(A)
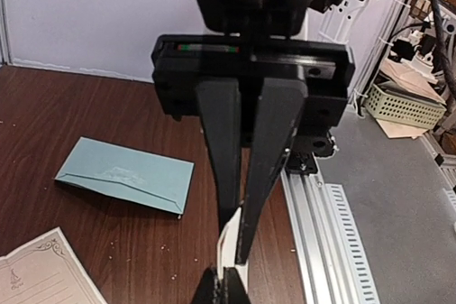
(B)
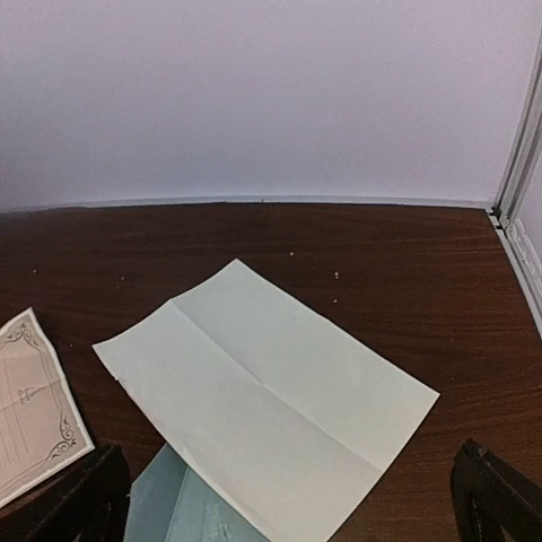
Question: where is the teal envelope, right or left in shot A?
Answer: left

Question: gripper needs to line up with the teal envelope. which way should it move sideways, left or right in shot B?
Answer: left

